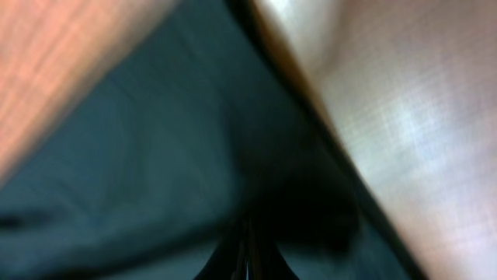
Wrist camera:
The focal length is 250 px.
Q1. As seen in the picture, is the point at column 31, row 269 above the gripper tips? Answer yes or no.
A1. No.

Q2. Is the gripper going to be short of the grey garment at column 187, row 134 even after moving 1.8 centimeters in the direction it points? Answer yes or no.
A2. Yes

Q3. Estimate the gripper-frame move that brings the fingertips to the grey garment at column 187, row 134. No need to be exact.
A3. It's 3 centimeters to the left, 2 centimeters up and 4 centimeters forward.

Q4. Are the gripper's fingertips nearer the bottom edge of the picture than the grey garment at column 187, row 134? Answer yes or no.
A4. Yes.

